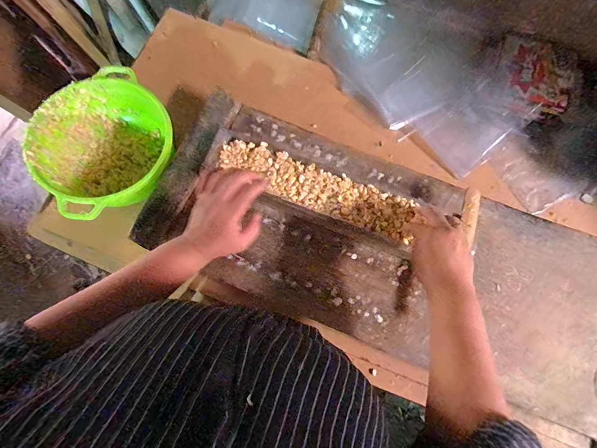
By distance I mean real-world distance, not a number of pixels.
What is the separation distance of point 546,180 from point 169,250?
678mm

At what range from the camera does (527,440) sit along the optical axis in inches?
10.83

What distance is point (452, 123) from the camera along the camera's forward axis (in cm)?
60.7

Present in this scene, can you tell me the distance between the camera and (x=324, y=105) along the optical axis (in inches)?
24.22

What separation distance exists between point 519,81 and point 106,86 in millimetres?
743

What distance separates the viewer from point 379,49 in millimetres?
649

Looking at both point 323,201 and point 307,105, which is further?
point 307,105

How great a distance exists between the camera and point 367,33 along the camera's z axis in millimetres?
669

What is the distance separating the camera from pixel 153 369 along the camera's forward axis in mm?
369

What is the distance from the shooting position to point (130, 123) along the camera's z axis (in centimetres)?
56.1

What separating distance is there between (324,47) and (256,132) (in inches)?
10.24

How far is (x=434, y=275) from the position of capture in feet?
1.239

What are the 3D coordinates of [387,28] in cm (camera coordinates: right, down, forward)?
(19.2, -42.2, 67.9)

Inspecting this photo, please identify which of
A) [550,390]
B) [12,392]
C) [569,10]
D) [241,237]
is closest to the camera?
[12,392]

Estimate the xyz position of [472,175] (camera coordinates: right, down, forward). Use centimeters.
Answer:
(33.3, -9.3, 60.2)

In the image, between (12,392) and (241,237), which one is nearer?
(12,392)

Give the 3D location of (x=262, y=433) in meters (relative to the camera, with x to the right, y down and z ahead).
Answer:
(-0.042, 0.244, 0.366)

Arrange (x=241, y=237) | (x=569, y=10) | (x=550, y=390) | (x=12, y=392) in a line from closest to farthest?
(x=12, y=392)
(x=241, y=237)
(x=550, y=390)
(x=569, y=10)

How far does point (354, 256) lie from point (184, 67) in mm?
480

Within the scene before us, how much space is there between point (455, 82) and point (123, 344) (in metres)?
0.698

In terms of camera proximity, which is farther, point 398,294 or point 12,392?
point 398,294

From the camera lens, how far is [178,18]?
63.1 cm

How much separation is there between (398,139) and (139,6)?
0.954 meters
